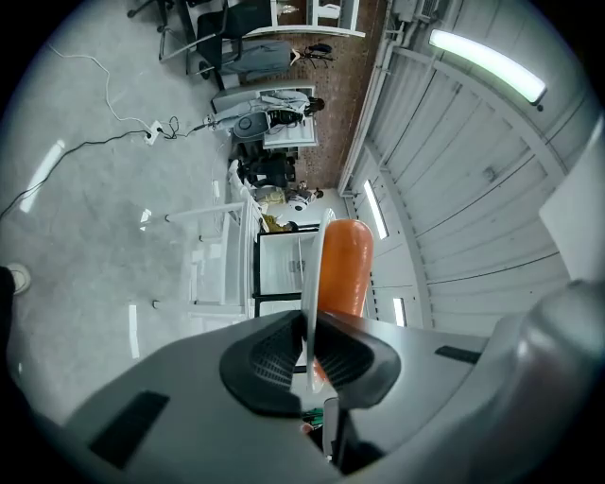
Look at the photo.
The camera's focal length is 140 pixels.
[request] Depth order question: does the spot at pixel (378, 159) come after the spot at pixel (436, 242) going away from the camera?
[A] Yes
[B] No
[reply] [A] Yes
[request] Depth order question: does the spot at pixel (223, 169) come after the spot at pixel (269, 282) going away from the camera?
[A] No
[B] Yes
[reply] [B] Yes
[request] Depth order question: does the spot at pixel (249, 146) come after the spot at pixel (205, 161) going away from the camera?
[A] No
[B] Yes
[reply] [B] Yes
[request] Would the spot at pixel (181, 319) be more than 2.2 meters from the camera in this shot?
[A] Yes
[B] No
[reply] [B] No
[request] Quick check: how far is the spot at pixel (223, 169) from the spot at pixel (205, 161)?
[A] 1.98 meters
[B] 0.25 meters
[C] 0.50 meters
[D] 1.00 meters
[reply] [C] 0.50 meters
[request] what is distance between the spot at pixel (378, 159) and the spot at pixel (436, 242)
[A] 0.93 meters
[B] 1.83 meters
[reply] [B] 1.83 meters
